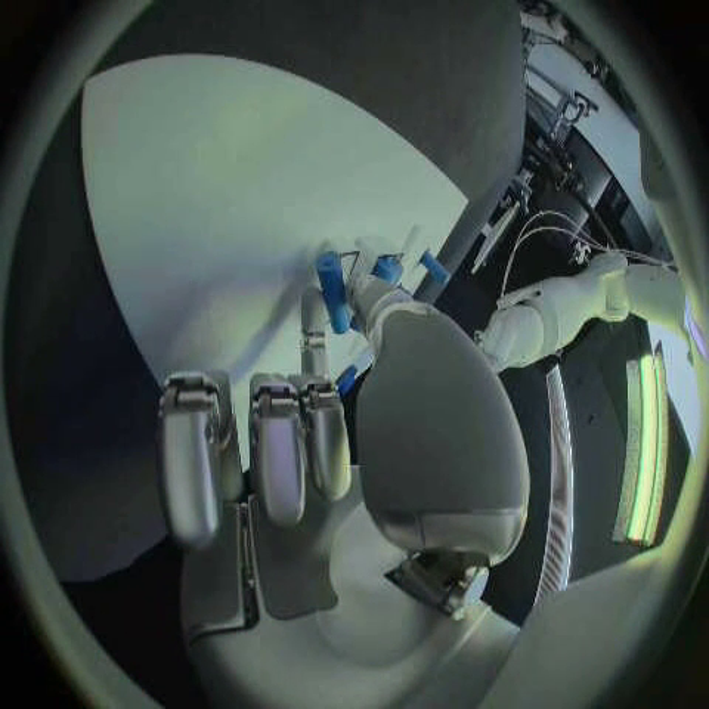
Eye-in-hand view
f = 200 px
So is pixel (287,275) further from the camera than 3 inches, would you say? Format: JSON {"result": true}
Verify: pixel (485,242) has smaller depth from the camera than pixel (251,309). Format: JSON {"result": false}
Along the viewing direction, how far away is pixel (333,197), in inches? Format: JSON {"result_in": 3.9}
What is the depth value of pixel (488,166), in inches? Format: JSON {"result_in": 8.9}
